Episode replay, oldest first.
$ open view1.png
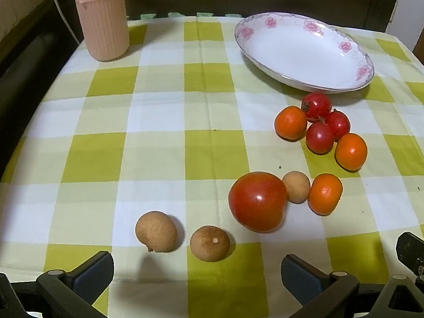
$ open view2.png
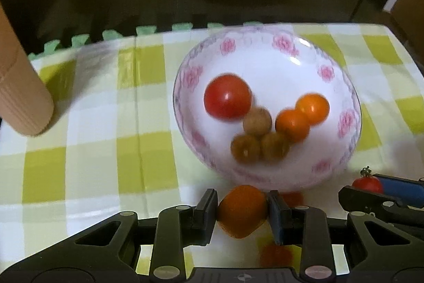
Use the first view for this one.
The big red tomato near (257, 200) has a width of 4.1 cm.
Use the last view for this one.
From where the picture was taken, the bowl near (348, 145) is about 22.3 cm away.
